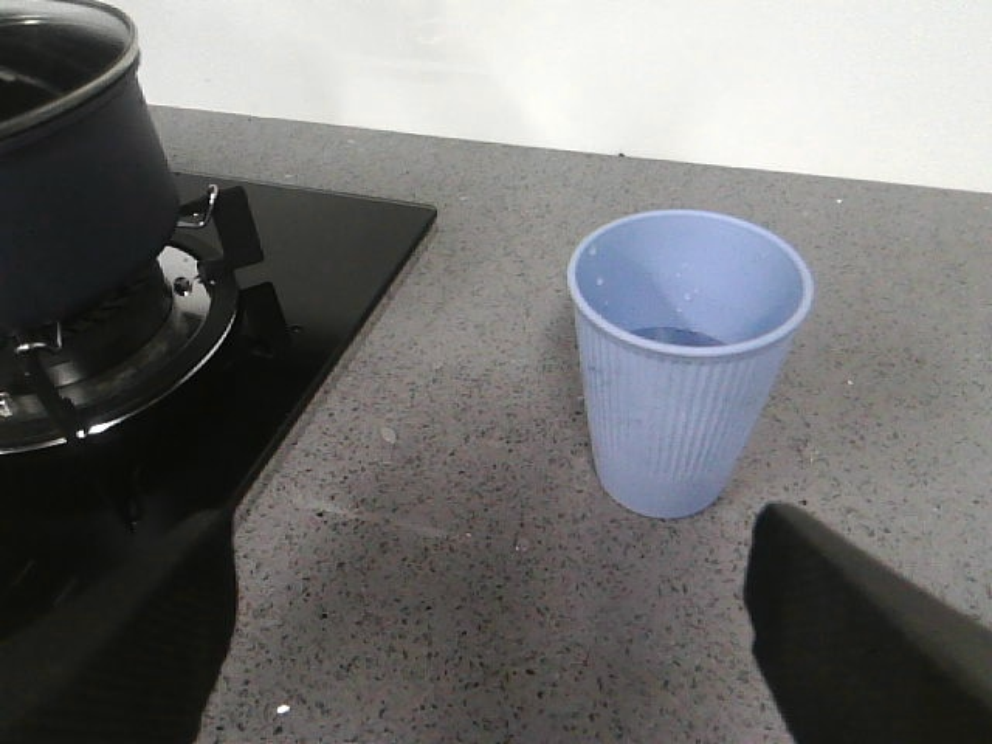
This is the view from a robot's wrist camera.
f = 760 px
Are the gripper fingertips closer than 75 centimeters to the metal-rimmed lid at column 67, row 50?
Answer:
yes
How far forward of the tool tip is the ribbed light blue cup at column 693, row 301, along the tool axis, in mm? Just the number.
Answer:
195
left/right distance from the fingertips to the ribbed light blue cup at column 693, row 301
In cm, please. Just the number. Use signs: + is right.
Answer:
+7.9
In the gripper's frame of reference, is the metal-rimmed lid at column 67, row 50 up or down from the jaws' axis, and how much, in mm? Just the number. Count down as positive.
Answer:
-79
